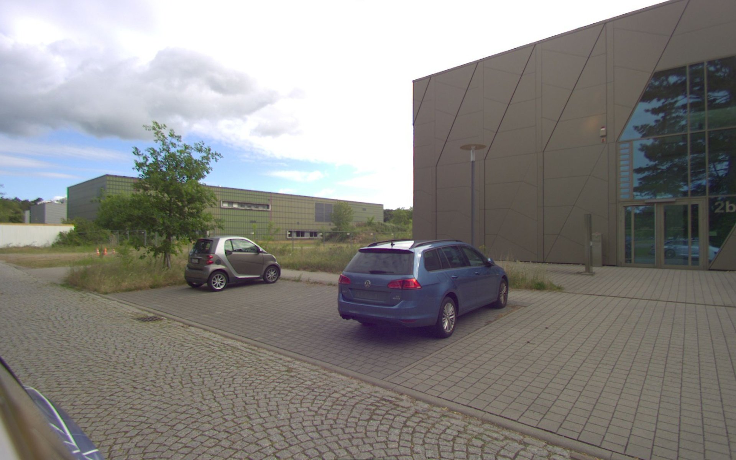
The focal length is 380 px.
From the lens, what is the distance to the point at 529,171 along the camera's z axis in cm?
1754

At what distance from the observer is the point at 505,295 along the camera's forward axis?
318 inches

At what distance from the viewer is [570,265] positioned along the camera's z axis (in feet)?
53.8

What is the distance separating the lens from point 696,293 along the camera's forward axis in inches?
365

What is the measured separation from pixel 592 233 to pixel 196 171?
16.0 m

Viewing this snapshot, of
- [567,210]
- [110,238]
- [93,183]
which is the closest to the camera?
[567,210]

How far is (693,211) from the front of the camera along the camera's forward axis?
13867 millimetres

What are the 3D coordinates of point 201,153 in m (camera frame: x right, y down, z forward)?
(-5.88, -2.68, 13.93)

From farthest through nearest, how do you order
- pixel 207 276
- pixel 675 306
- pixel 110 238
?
pixel 110 238 > pixel 207 276 > pixel 675 306

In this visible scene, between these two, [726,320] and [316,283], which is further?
[316,283]

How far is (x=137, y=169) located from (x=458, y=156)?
48.1 ft

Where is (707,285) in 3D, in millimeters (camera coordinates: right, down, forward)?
(9392, 1514, 10415)

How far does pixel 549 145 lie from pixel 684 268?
22.4ft

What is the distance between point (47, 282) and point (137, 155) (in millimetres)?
5523

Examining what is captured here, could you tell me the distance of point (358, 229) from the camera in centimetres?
7583

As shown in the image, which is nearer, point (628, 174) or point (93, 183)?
point (628, 174)

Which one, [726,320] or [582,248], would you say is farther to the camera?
[582,248]

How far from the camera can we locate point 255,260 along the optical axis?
11.9m

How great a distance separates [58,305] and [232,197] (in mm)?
65840

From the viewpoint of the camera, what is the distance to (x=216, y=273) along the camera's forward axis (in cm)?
1108

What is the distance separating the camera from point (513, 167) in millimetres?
18062

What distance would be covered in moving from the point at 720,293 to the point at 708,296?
782mm

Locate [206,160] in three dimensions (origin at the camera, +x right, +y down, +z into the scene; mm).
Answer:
(-5764, -2436, 14092)
